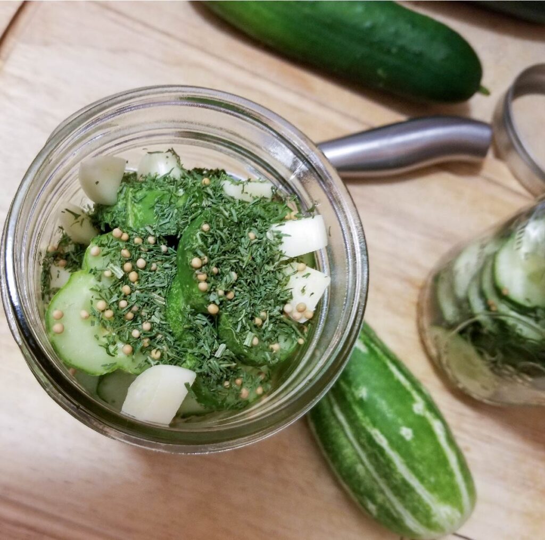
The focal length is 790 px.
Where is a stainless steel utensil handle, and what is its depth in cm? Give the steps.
Position in the image: (408, 145)
Edges: (326, 157), (492, 134)
Apparent size = sqrt((492 - 326)^2 + (157 - 134)^2) = 168 px
Actual size: about 7.3 cm
Distance = focal length * actual size / apparent size = 790 * 7.3 / 168 = 34.3 cm
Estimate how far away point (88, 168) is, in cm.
26.1
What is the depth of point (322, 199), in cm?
28.4
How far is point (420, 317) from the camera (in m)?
0.343
